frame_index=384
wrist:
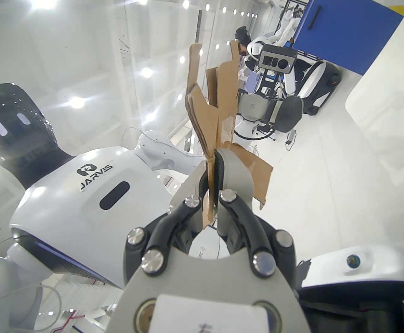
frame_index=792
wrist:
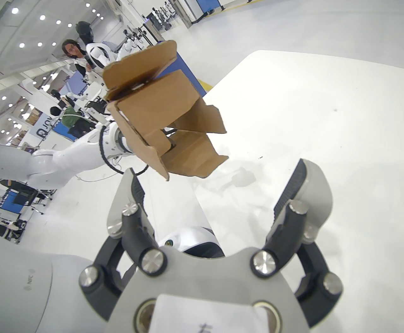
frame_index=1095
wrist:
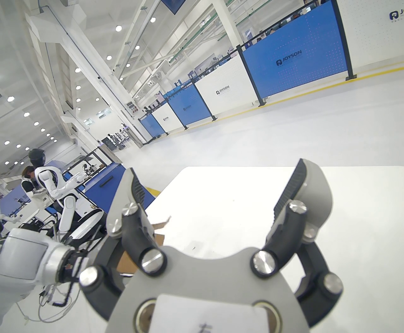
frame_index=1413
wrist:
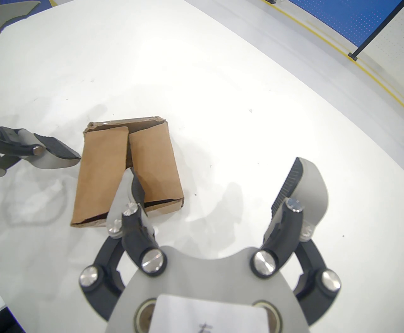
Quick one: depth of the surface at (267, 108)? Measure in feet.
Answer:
about 1.0 feet
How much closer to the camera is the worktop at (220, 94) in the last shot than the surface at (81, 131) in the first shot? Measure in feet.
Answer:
12.4 feet
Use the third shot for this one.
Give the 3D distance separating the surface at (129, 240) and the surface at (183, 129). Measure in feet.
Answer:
about 17.4 feet
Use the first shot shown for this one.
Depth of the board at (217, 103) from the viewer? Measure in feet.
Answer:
about 0.4 feet
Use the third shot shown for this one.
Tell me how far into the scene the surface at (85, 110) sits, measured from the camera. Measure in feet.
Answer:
about 17.7 feet
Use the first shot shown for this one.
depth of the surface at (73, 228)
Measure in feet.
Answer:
about 0.8 feet
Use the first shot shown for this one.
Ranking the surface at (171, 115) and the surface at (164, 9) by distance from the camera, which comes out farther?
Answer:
the surface at (171, 115)
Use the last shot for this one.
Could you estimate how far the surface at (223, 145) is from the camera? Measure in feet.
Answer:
about 0.8 feet
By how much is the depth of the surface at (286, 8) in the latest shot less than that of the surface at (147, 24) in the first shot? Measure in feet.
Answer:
6.0 feet
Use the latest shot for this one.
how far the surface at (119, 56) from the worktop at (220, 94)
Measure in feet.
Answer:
about 0.7 feet
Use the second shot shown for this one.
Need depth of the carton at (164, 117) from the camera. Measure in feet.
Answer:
about 0.5 feet
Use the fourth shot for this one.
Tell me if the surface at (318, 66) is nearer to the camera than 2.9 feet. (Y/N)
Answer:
N
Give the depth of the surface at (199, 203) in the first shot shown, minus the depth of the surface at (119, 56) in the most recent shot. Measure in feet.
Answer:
-0.6 feet
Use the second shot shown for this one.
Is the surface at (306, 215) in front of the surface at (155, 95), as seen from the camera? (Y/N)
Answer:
Y
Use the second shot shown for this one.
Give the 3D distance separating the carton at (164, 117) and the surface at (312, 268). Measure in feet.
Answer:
about 0.5 feet
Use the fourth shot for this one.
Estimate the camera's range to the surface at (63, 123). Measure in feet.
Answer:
about 0.7 feet
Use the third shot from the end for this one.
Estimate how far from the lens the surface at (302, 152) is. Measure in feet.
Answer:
about 1.1 feet
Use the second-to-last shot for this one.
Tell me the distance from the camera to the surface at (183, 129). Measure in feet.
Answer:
about 17.1 feet
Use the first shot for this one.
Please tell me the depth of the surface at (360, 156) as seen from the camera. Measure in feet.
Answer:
about 3.8 feet
